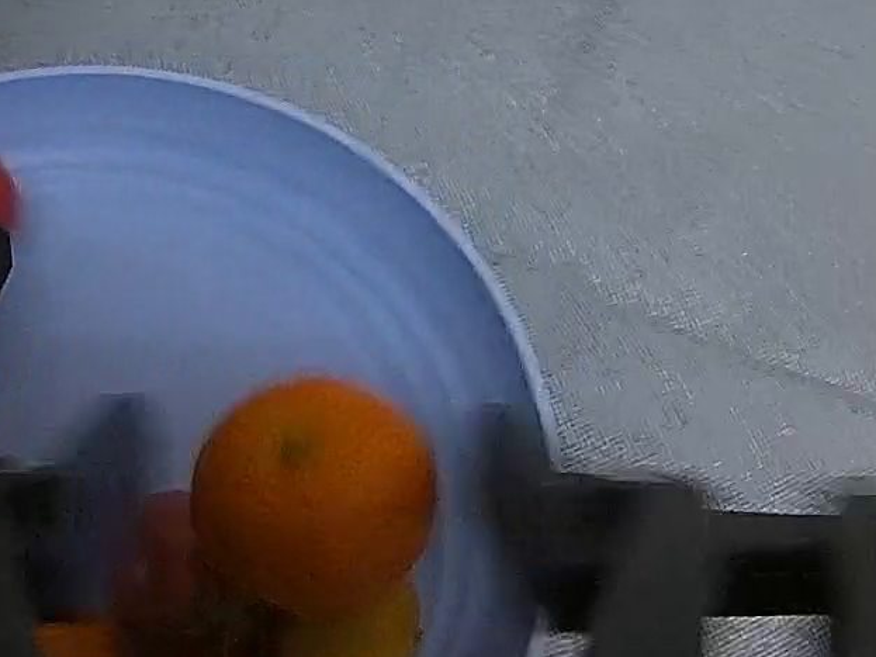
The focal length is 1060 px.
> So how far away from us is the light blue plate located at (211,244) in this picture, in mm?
around 227 millimeters
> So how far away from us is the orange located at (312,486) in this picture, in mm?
around 125 millimeters
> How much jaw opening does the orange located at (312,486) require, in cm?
around 3.1 centimeters
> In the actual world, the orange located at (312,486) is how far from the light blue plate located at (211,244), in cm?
around 10.7 centimeters
